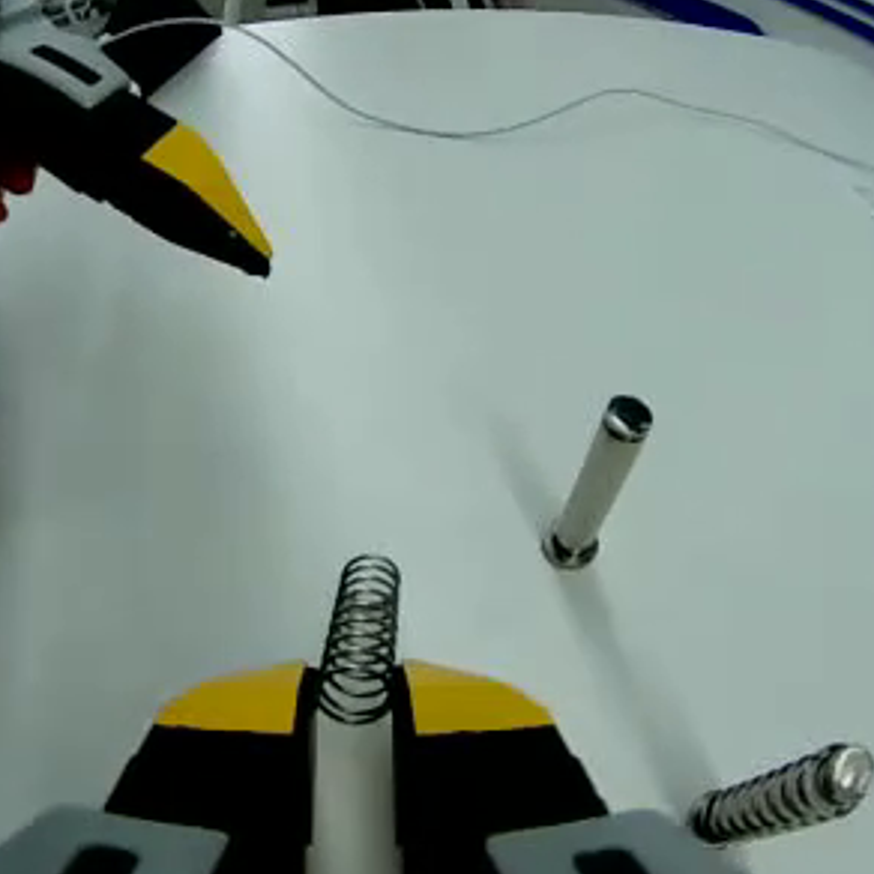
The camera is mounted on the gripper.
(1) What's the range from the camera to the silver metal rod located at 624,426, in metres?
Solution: 0.129 metres.
